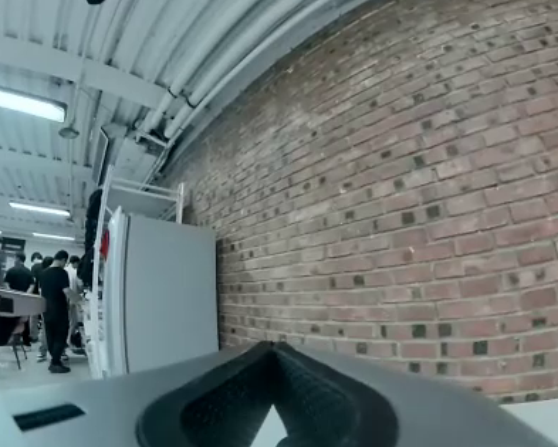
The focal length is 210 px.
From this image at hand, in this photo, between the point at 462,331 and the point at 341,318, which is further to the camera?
the point at 341,318

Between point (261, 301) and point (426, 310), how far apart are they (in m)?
0.702

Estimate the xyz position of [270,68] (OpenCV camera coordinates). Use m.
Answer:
(-0.051, -1.042, 1.281)

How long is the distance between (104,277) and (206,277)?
0.606m

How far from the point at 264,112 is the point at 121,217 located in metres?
0.978

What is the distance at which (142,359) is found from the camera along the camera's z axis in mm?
751

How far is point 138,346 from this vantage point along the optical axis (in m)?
0.756

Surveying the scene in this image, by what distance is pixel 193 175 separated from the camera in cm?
177.3

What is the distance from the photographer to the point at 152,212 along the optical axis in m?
1.855

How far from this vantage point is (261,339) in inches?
37.29

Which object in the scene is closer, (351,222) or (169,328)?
(351,222)

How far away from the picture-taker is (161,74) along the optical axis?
1.540m

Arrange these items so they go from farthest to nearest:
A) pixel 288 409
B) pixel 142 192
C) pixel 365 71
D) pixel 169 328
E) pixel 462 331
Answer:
pixel 142 192, pixel 169 328, pixel 365 71, pixel 462 331, pixel 288 409

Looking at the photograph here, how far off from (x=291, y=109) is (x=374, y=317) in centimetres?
103.4

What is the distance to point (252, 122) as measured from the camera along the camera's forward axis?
1298 millimetres

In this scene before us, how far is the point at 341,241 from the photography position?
30.46 inches

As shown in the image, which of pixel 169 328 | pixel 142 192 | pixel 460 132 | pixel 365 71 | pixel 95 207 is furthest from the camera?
pixel 142 192

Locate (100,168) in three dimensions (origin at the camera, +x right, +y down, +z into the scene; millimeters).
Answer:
(-2224, -730, 2173)

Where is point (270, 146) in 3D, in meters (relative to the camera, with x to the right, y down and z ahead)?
(-0.045, -0.417, 1.133)

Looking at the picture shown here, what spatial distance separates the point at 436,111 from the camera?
0.596m

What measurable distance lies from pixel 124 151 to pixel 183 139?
2.185ft

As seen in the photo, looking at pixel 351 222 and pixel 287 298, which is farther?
pixel 287 298

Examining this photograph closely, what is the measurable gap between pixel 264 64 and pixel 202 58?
1.374 ft
